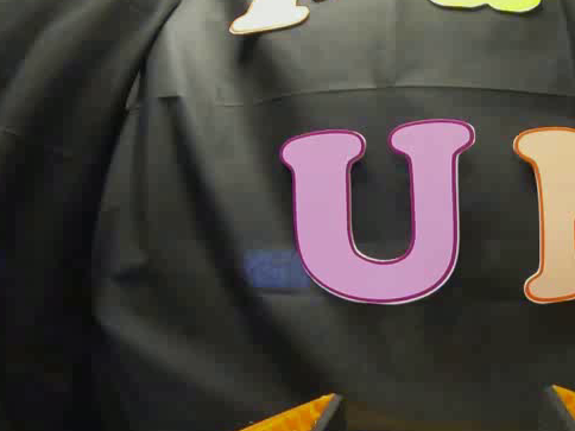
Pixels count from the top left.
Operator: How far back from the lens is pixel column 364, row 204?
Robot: 597 millimeters
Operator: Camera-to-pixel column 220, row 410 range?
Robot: 642 millimeters
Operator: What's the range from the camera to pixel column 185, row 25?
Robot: 783 millimeters
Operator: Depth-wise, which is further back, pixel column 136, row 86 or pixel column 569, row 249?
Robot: pixel column 136, row 86
